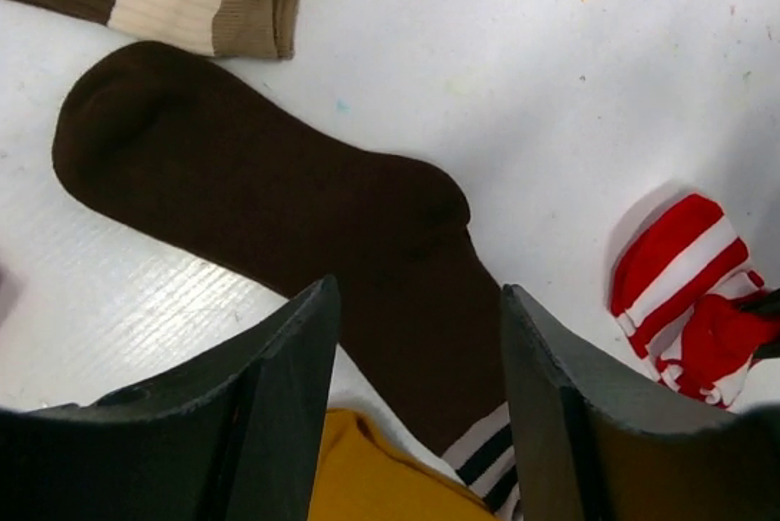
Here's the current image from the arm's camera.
- To get the fabric at (683,277) out of the picture by the longest sideways route, do I slide it left or right?
A) left
B) right
- A
- Is the fabric at (683,277) closer to the image's left edge than to its right edge?
A) yes
B) no
- B
